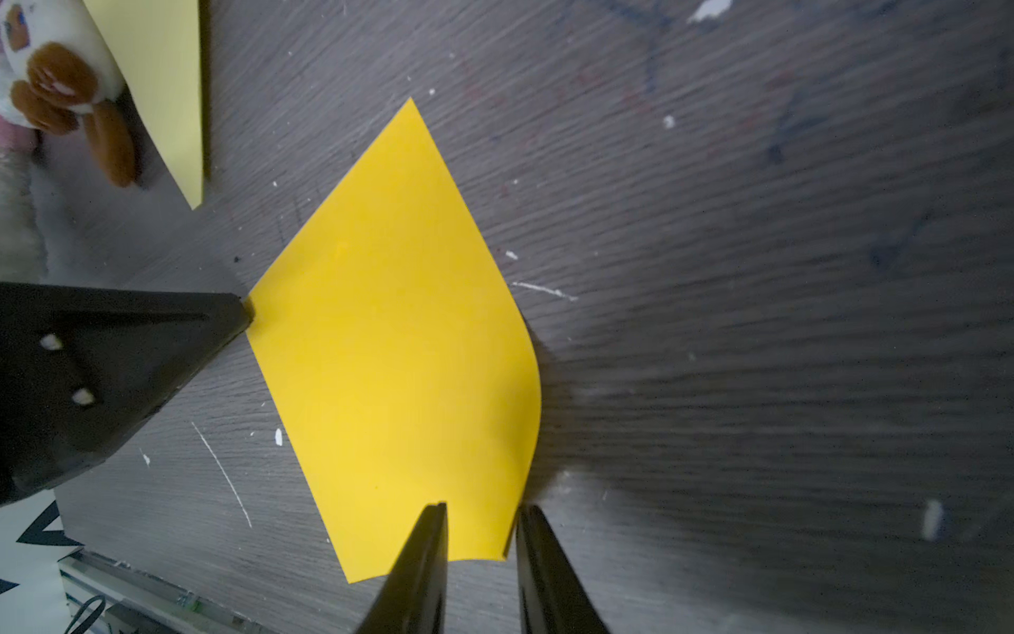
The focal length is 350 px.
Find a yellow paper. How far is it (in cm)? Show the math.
Position in the image: (388, 333)
Edge pixels: (330, 194), (479, 558)
Apparent size = sqrt((479 - 330)^2 + (558 - 194)^2) = 393 px
Actual size ≈ 14.5 cm
Distance = focal length * actual size / apparent size = 350 * 14.5 / 393 = 12.9 cm
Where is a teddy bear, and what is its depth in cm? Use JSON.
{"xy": [68, 80], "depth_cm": 18.6}
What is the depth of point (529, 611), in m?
0.079
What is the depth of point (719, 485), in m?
0.094
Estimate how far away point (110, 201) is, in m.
0.250
